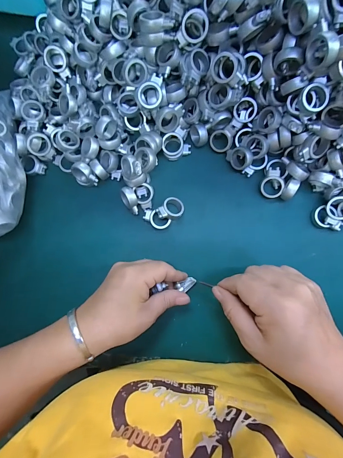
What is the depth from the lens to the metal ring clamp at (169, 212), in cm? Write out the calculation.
Edges: (156, 210), (184, 210)
Real size across the view ≈ 3.3 cm
Size in the image = 184 − 156 = 28 px
Focal length ≈ 250 px
Distance from the camera = focal length × real size ÷ size in the image = 250 × 3.3 ÷ 28 = 29.5 cm
